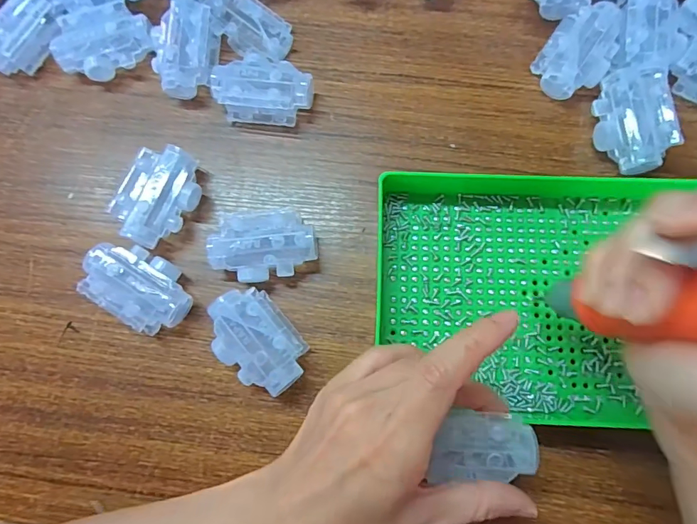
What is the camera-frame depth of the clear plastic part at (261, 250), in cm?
29.5
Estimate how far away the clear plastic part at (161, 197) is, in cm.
30.0
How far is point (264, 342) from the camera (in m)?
0.266
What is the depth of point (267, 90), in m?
0.297
